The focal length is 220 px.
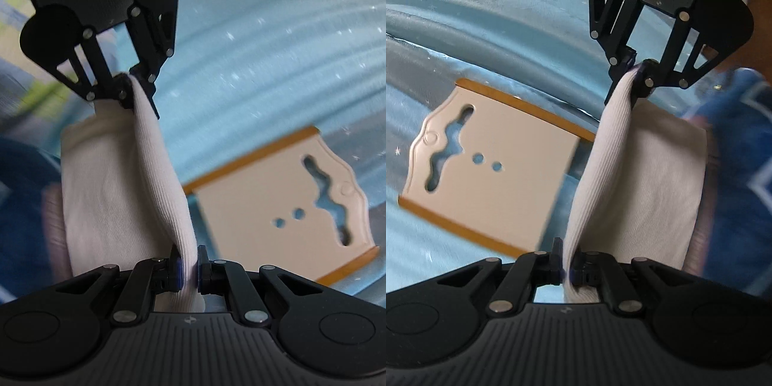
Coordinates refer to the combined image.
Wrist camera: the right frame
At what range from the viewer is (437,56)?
0.460 metres

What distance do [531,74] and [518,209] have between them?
376 mm

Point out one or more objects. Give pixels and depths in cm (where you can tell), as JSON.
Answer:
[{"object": "cloth", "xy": [644, 184]}, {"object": "footboard", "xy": [498, 178], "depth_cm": 53.7}]

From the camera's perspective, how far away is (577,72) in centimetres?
61.3

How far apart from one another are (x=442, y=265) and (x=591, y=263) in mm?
465

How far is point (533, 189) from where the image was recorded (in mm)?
568

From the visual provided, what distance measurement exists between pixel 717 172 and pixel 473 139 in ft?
1.779

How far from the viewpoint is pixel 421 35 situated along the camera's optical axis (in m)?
0.401

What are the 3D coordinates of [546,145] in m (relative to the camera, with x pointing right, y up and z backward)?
(-0.088, 0.127, -0.585)

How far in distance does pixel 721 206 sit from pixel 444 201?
1.876 ft

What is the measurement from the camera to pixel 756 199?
21.8 centimetres

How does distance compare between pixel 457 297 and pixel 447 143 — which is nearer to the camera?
pixel 457 297

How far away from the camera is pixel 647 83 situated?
0.520 feet

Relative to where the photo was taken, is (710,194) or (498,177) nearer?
(710,194)

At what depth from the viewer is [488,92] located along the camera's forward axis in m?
0.531

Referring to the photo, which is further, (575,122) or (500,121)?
(575,122)

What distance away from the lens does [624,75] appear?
16.0 centimetres

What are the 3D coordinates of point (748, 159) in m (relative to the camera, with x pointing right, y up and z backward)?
(0.240, 0.047, -0.245)
